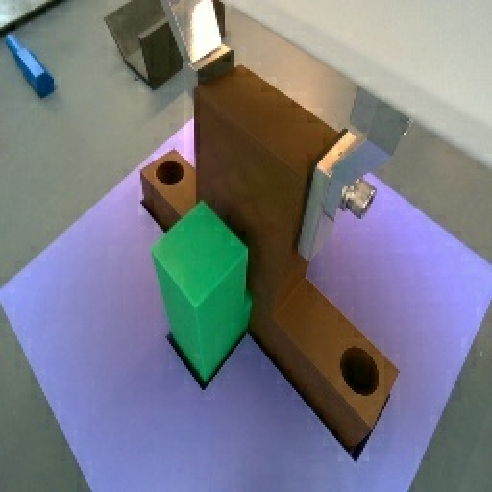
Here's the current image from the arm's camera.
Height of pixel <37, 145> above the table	0.000 m.
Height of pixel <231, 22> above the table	0.000 m.
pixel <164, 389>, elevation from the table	0.054 m.
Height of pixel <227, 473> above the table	0.054 m.
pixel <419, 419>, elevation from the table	0.053 m.
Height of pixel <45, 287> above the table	0.055 m.
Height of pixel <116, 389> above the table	0.054 m.
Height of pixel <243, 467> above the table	0.054 m.
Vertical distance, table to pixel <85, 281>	0.054 m.
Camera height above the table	0.224 m.
